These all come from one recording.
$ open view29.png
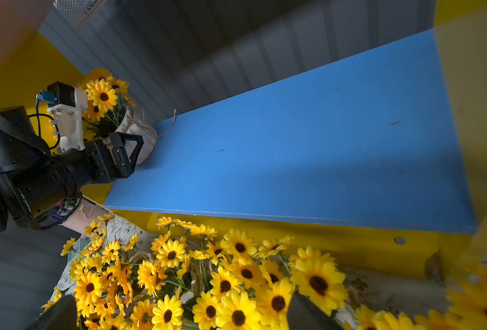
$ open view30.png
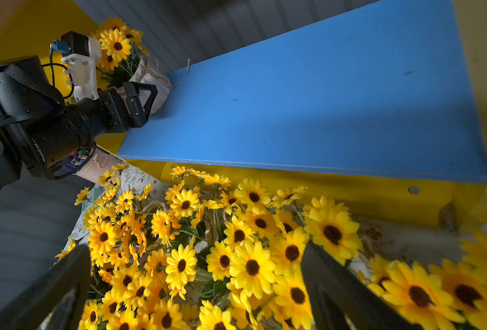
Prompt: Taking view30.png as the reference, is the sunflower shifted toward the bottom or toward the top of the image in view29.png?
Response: Toward the bottom.

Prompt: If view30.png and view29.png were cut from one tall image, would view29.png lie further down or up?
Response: Up.

